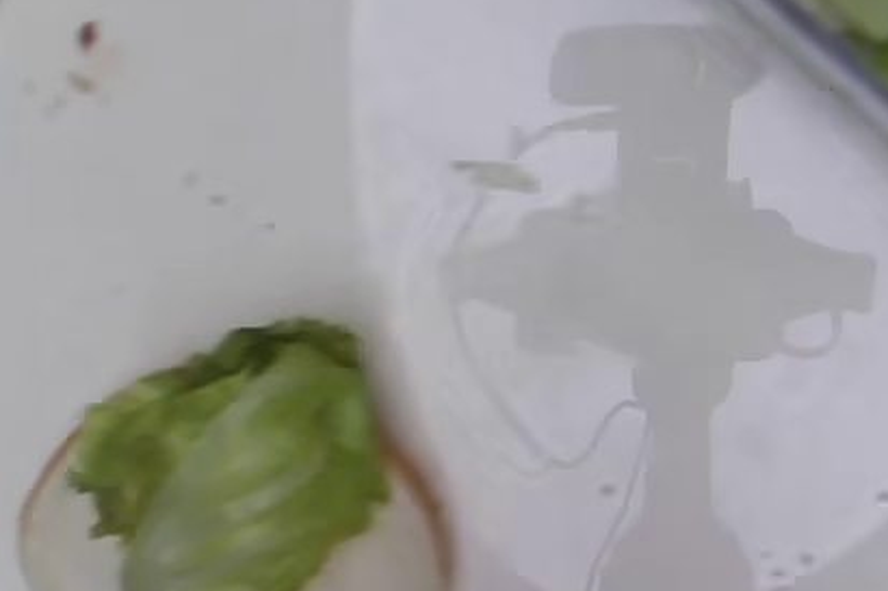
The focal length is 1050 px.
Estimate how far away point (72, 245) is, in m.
0.225
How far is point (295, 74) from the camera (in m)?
0.209
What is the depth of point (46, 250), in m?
0.226
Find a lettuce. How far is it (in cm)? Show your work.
Position in the image: (232, 466)
Opposite edges: (123, 573), (379, 442)
Size in the image = √((379 - 123)² + (573 - 442)²) = 288 px
Actual size ≈ 5.8 cm
Depth = focal length · actual size / size in the image = 1050 · 5.8 / 288 = 21.1 cm
